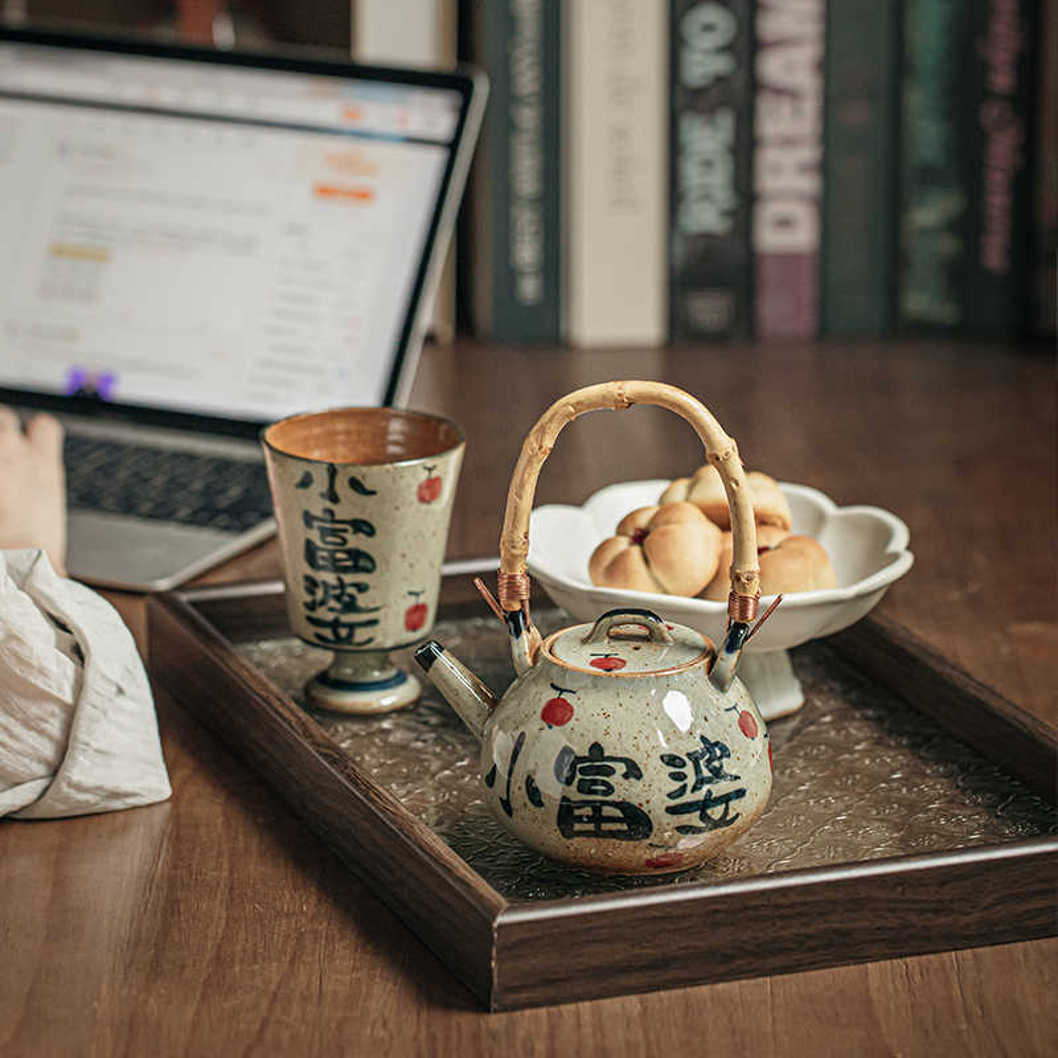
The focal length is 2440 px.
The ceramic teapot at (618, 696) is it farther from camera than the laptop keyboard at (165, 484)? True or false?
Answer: false
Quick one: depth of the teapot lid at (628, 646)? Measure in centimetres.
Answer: 88.4 centimetres
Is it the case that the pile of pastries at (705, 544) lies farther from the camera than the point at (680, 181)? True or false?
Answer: false
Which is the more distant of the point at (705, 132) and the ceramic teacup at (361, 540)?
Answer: the point at (705, 132)
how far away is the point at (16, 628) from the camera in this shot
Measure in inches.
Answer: 36.3 inches
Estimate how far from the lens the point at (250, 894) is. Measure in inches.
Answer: 35.3 inches
